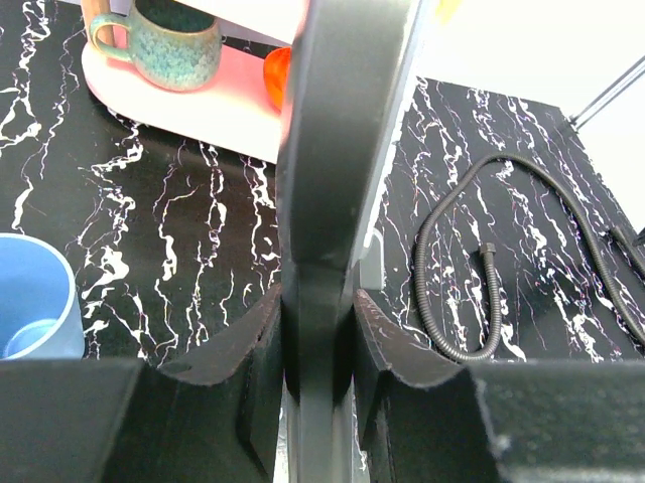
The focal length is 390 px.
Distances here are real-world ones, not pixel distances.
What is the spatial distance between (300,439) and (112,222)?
14.68 inches

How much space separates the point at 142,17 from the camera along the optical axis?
16.18 inches

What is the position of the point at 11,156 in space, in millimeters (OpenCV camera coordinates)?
(-331, -94, 411)

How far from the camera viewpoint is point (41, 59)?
0.485 meters

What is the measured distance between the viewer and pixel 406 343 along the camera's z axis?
9.1 cm

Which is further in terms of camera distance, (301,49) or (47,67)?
(47,67)

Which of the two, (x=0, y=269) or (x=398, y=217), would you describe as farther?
(x=398, y=217)

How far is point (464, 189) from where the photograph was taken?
24.63 inches

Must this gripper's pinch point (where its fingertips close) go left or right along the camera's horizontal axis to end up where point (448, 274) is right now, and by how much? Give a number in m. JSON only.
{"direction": "right", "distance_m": 0.170}

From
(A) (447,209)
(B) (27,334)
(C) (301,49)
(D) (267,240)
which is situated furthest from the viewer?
(A) (447,209)

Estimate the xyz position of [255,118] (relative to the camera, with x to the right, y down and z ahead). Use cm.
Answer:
(-9.0, -16.7, 51.4)

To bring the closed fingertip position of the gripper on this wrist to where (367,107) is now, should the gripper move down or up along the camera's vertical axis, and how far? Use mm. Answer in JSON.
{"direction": "up", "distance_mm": 44}

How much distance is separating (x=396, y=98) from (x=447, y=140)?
25.99 inches

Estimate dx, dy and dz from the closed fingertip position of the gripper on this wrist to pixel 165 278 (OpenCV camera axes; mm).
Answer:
(-160, 15, 253)

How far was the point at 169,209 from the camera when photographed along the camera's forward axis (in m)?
0.441

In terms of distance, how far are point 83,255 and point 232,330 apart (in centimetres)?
35.9

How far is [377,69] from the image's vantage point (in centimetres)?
6.7

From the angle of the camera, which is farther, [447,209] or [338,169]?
[447,209]

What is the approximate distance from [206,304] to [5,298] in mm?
163

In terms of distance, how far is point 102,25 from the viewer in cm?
41.9

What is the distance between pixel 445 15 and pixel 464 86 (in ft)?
1.386

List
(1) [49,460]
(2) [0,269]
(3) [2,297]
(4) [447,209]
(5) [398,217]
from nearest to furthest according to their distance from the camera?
(1) [49,460] < (2) [0,269] < (3) [2,297] < (5) [398,217] < (4) [447,209]

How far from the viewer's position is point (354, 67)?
0.067 metres

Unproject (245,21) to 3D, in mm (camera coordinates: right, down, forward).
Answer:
(-71, -204, 354)

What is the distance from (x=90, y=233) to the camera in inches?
15.69

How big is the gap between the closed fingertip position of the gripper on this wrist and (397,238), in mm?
394

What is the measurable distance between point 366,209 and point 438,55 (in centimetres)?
75.7
